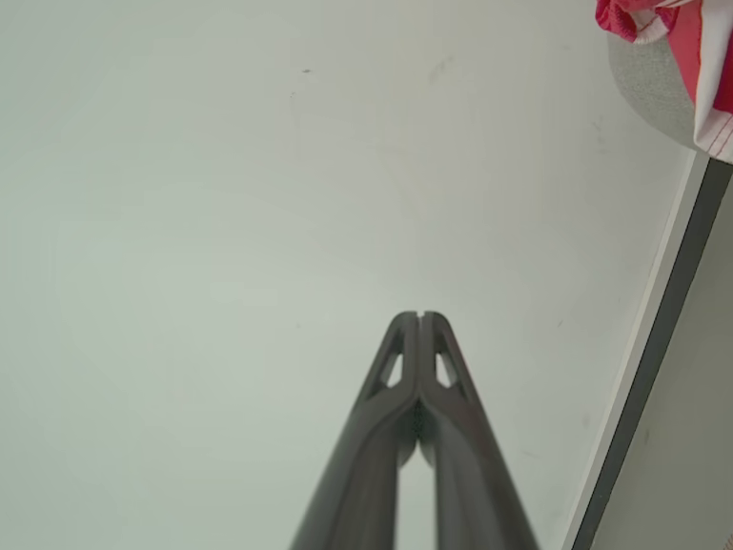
Input: Find the distance between the spot at pixel 294,499 and the camera. (in inches) Round it.
Output: 35 inches
Input: Has the spot at pixel 121,65 got more than 10 inches of space between it and the camera?
Output: yes
Input: Quick one: depth of the spot at pixel 5,84? (in inches) Round it.
Output: 24 inches
Input: What depth would a depth sensor at the camera report for the spot at pixel 493,122? (in inches) Round it.
Output: 23 inches
Input: Compute the depth of the spot at pixel 714,495 in camera coordinates. (in inches) Round it.
Output: 23 inches
Input: If you measured straight from the spot at pixel 689,171 to the spot at pixel 121,65 with a ruler, what would you get? (in inches) Round it.
Output: 29 inches
